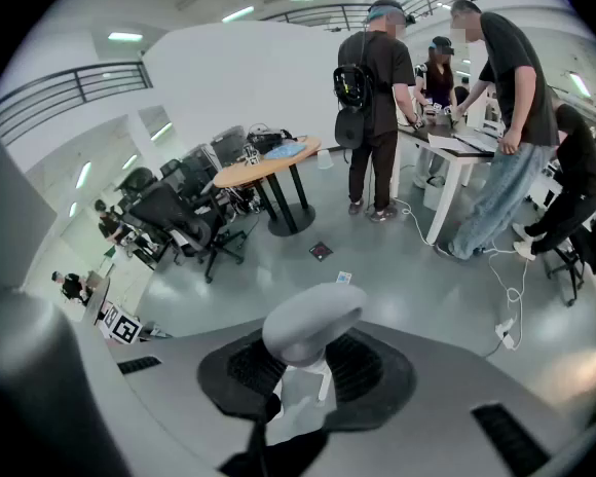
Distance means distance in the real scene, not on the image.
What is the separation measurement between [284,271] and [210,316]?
822 millimetres

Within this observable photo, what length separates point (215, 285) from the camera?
4.947 ft

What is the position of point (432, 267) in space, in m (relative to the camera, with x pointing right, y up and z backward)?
(1.018, -0.222, -0.939)

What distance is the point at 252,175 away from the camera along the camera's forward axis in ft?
3.29

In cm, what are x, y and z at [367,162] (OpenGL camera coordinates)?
(60.0, 66.8, -121.4)

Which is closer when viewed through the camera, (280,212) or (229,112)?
(280,212)

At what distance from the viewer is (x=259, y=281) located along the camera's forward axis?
138.1cm

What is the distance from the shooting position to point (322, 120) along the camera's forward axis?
101.18 inches

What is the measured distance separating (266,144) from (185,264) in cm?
190.2

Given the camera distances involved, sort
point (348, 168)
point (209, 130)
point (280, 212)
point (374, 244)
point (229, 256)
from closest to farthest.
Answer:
point (374, 244)
point (229, 256)
point (280, 212)
point (348, 168)
point (209, 130)

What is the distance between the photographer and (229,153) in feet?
8.34

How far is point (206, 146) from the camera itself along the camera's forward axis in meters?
2.78

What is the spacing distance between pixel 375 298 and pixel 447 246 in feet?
2.43

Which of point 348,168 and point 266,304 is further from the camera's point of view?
point 348,168

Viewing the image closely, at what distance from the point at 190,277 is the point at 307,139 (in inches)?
80.77

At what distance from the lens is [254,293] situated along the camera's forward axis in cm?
130.5

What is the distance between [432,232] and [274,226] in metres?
1.60

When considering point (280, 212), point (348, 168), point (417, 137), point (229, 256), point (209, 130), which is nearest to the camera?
point (417, 137)

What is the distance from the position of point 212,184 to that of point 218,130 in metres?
2.50

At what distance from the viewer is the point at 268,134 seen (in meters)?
1.09

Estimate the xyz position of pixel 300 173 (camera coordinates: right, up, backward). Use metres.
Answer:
(0.038, 1.194, -2.730)

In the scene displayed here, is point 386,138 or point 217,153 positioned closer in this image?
point 386,138

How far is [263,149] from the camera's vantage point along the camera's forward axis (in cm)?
122.8
